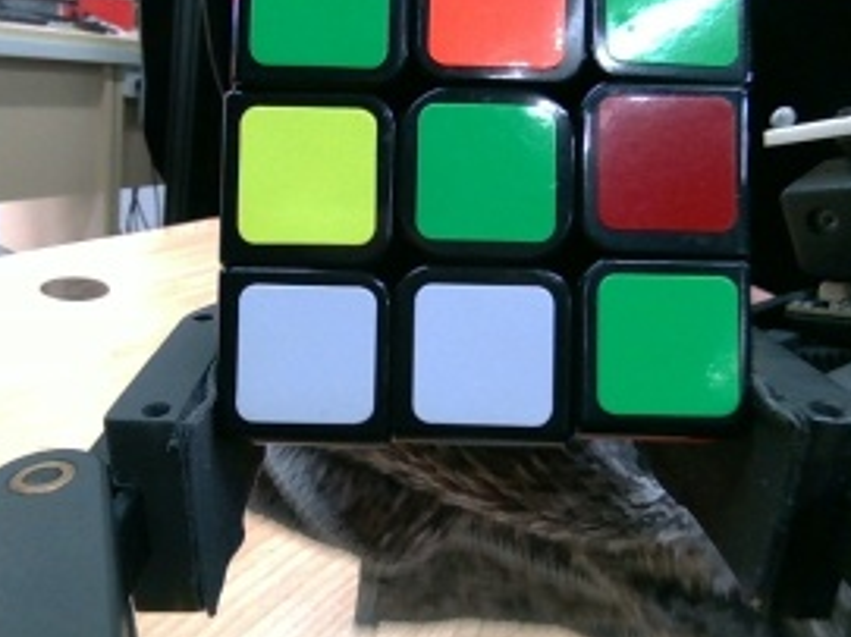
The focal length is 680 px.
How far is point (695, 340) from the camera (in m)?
0.074
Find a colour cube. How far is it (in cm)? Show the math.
Pixel: (485, 192)
Edges: (224, 200), (742, 200)
Size in the image = 742 - 224 = 518 px
True size: about 5.7 cm
Depth = focal length * true size / size in the image = 680 * 5.7 / 518 = 7.5 cm
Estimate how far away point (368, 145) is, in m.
0.073
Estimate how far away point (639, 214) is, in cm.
7.4
